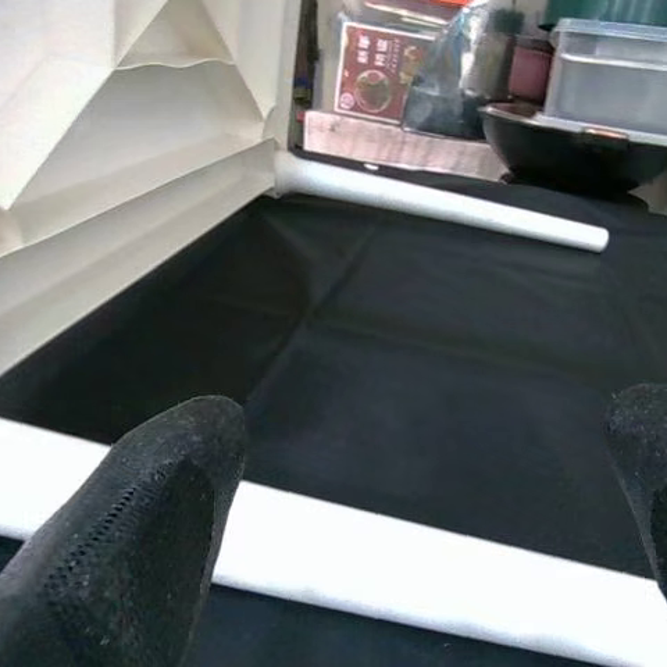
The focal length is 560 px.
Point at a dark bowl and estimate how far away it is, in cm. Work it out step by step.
Location: (582, 163)
Edge pixels: (485, 130), (649, 180)
Apparent span = √((649 − 485)² + (180 − 130)²) = 171 px
Actual span ≈ 27.6 cm
Depth = focal length × actual span / apparent span = 560 × 27.6 / 171 = 90.4 cm
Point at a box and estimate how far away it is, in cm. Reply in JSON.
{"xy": [632, 79], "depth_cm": 79.9}
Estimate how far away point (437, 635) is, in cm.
18.4
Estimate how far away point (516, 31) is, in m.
1.108
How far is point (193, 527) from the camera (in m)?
0.077
